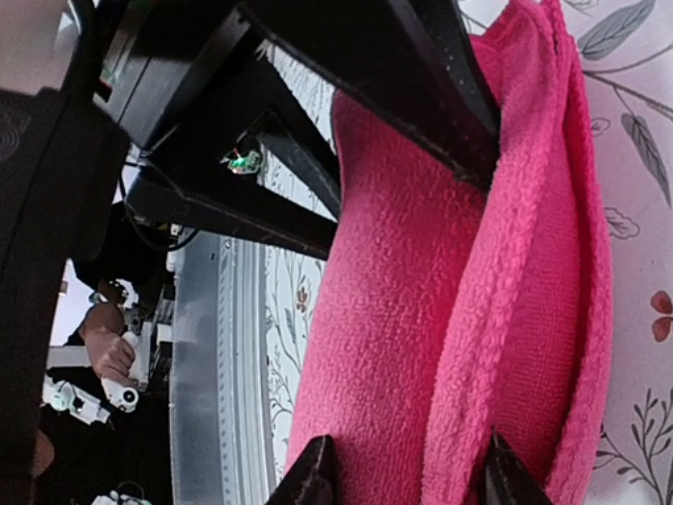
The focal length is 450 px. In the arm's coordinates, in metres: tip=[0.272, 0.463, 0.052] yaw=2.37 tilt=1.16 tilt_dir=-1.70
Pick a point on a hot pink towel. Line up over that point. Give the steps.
Hot pink towel: at (462, 315)
Where the gripper would land: (404, 451)
Gap right in the image ~ 0.022 m
Gap up in the image ~ 0.029 m
Image right, in the arm's axes = (cos(yaw), sin(yaw)) = (cos(2.37), sin(2.37)) = (-0.717, 0.697)
Image up, in the arm's axes = (-sin(yaw), cos(yaw)) = (-0.697, -0.717)
Move = gap right * image right + gap up * image up = 0.022 * (-0.717, 0.697) + 0.029 * (-0.697, -0.717) = (-0.036, -0.005) m
Target = tip + move = (0.272, 0.463) + (-0.036, -0.005) = (0.236, 0.458) m
Length of the move = sqrt((-0.036)**2 + (-0.005)**2) = 0.036 m
Lined up before moving (within 0.02 m)? 0.036 >= 0.02, so no
